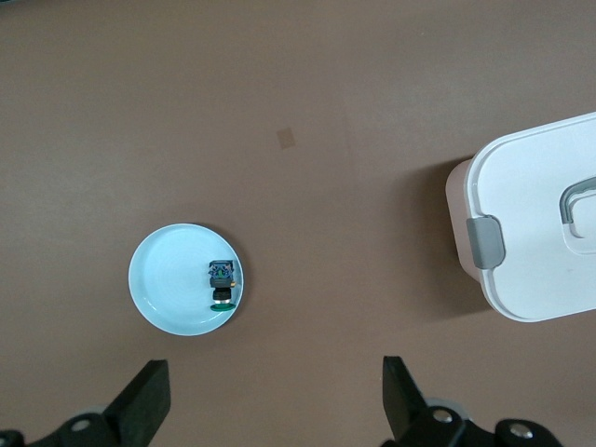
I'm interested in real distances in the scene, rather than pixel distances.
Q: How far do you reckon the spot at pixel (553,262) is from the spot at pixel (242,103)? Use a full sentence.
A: Measured in 3D, the distance from the spot at pixel (553,262) to the spot at pixel (242,103) is 482 millimeters.
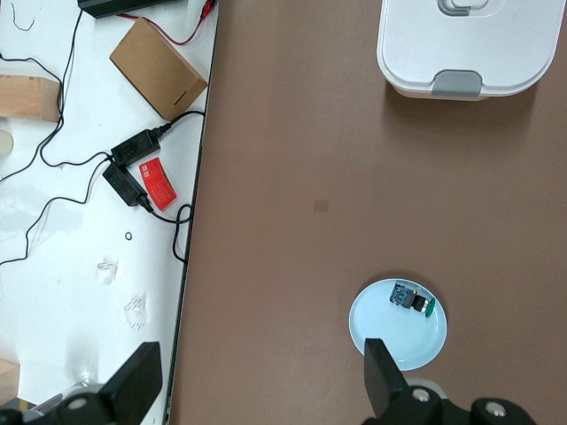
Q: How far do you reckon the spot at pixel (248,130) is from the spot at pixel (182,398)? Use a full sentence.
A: Measured in 3D, the distance from the spot at pixel (248,130) to the spot at pixel (182,398) is 654 millimeters.
